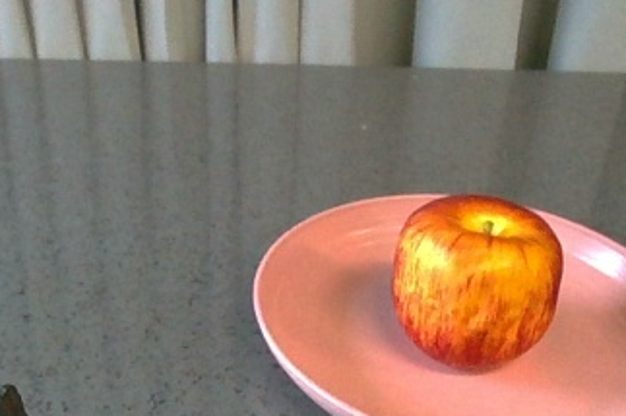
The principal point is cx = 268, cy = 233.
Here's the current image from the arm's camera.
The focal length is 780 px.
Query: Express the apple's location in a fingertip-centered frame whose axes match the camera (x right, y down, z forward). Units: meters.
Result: (0.072, -0.011, 0.199)
